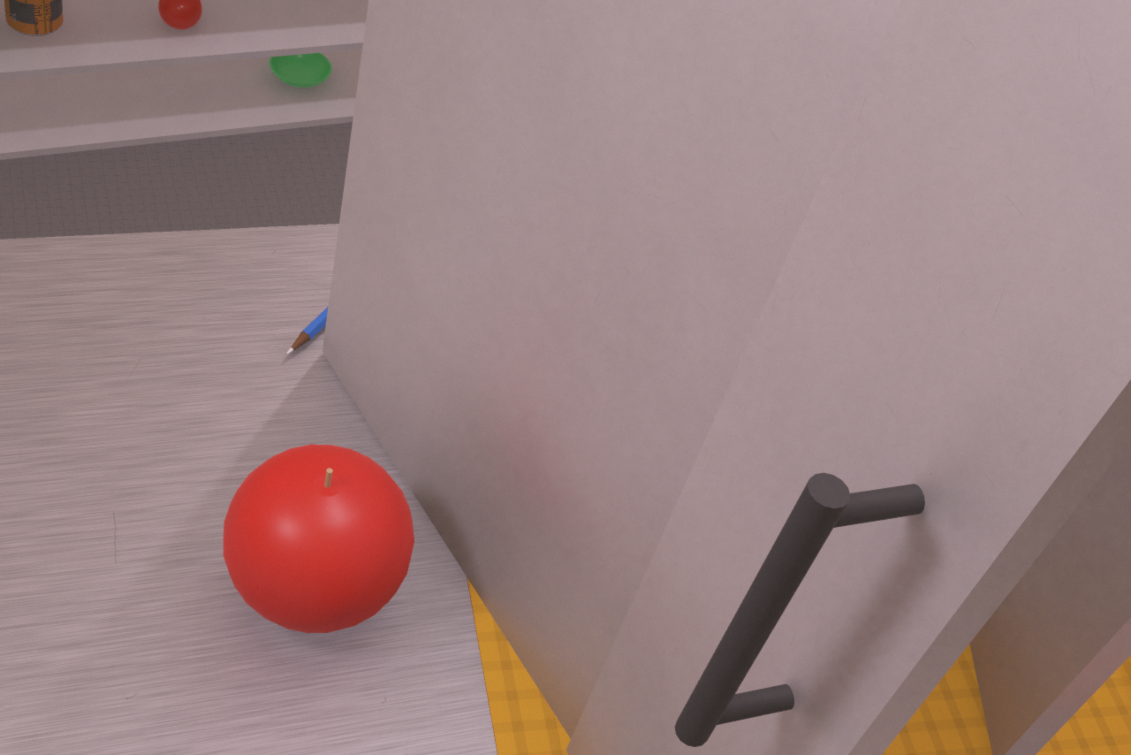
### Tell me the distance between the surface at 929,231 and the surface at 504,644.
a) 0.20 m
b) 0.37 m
b

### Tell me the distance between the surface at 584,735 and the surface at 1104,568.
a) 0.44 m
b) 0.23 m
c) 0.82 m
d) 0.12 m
b

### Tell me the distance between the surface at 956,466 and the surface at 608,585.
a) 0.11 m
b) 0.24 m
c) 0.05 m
b

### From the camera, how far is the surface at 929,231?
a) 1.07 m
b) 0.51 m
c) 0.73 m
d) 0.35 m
d

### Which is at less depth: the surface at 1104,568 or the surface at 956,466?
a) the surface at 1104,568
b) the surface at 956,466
b

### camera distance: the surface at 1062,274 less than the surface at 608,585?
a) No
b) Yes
b

